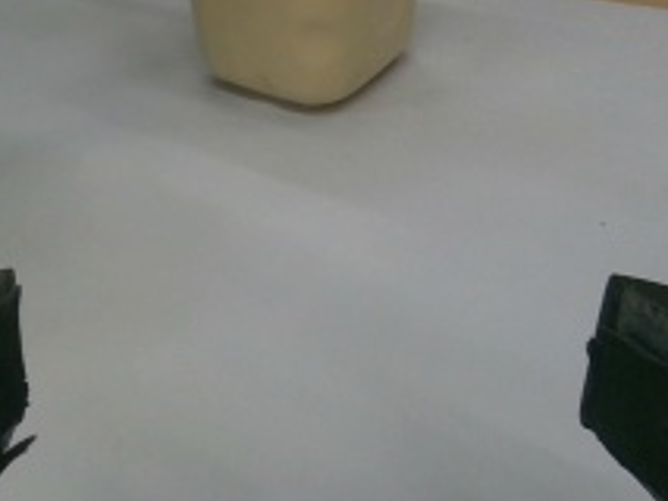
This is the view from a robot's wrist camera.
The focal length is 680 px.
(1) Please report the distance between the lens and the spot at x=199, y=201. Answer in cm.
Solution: 25.8 cm.
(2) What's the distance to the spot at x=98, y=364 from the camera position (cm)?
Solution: 19.9 cm.
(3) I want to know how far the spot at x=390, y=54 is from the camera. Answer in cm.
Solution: 31.7 cm.
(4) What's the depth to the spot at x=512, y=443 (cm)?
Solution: 18.3 cm.
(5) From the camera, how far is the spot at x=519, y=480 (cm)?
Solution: 17.5 cm.
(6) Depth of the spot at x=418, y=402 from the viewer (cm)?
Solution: 19.2 cm.
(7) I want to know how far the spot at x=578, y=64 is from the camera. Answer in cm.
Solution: 33.1 cm.
